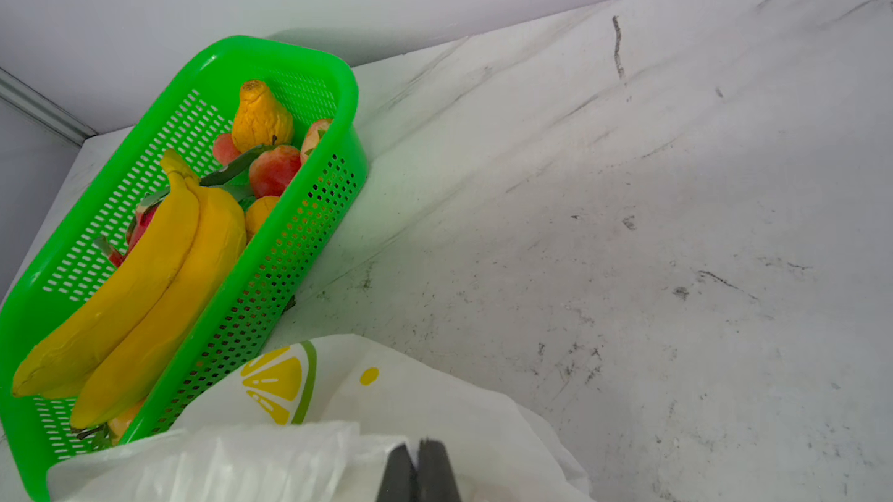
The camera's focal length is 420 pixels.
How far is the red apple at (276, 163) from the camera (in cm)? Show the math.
Physical size ≈ 5.6 cm
Edge pixels: (255, 195), (289, 146)
Size in the image = √((289 - 255)² + (195 - 146)²) = 60 px
Depth = focal length · physical size / size in the image = 420 · 5.6 / 60 = 39.2 cm
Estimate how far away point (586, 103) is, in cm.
35.5
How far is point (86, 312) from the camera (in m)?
0.290
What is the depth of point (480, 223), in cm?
34.6
